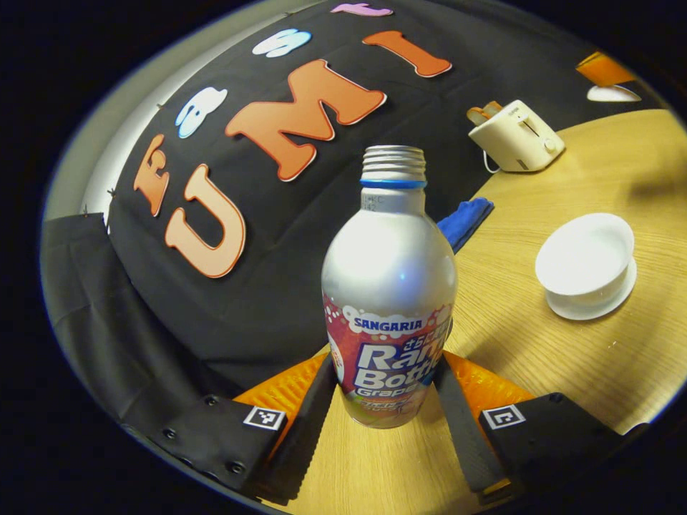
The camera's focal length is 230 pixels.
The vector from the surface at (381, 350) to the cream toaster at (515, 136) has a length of 45.7 cm.
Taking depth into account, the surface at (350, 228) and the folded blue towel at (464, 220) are 36.4 cm apart.
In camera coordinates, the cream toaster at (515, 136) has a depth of 27.2 cm.
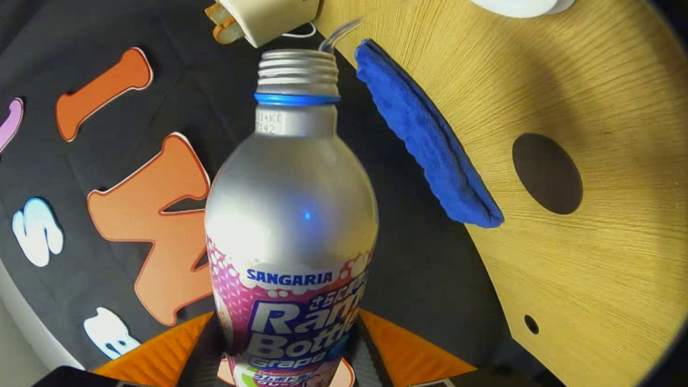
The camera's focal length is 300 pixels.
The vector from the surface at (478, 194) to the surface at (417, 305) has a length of 26.9 cm.
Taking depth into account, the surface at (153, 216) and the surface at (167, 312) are 22.4 cm apart.
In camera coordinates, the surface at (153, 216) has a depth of 46.2 cm.
